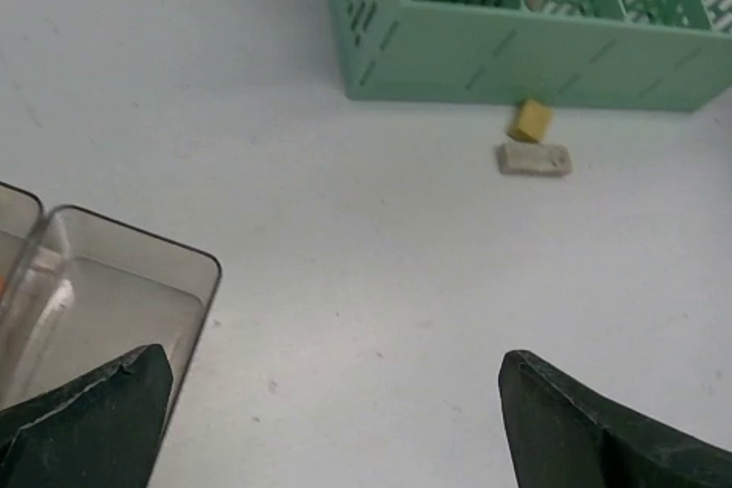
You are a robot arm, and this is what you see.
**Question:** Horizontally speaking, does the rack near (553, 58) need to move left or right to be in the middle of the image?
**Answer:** Left.

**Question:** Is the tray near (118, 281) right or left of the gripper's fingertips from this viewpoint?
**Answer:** Left.

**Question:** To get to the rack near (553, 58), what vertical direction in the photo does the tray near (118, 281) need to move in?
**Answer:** Up.

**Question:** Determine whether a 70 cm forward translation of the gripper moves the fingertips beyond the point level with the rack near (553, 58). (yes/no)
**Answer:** Yes.

